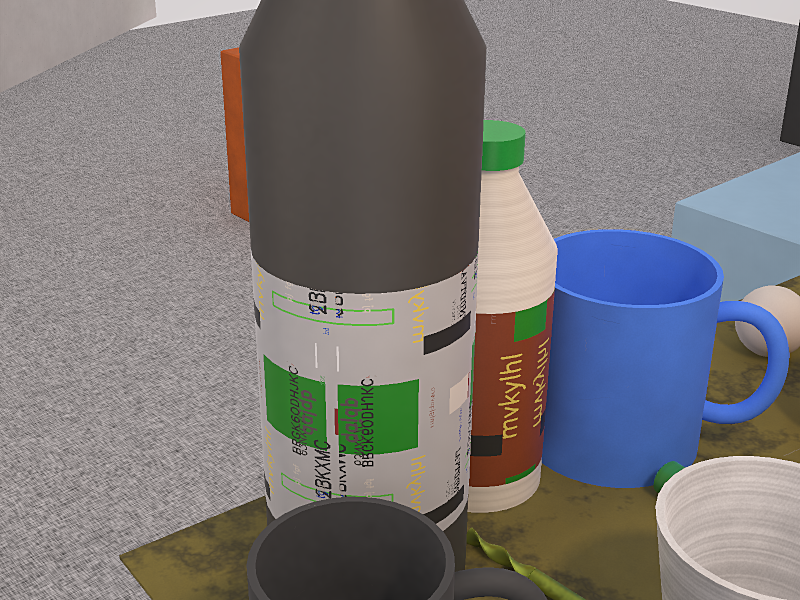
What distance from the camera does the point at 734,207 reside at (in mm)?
2484

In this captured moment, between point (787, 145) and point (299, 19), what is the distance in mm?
3592

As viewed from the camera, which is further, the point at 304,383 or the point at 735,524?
the point at 735,524

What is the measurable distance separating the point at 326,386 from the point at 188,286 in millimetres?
2341

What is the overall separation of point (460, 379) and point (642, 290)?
19.8 centimetres

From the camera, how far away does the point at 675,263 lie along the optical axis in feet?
1.895

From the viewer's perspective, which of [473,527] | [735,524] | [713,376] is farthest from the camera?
[713,376]

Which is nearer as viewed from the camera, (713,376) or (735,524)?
(735,524)

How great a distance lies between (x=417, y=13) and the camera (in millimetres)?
363

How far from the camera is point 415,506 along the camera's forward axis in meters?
0.440

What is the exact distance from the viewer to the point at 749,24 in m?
5.270

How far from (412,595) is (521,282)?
0.142 m

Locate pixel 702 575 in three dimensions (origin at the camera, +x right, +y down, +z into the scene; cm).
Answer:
(10.2, 9.3, 37.6)

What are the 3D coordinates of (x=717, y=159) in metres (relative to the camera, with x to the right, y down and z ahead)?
(1.014, -0.449, 3.551)

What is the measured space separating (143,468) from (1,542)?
11.19 inches

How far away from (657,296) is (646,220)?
2569 mm

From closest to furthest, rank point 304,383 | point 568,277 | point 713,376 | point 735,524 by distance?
point 304,383, point 735,524, point 568,277, point 713,376

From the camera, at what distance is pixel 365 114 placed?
0.363 m

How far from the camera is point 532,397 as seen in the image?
51.3 cm

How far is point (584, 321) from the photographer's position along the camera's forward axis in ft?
1.697

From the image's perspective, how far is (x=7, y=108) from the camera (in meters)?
3.998

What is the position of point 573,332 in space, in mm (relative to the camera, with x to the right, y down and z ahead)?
(82, 15, 524)
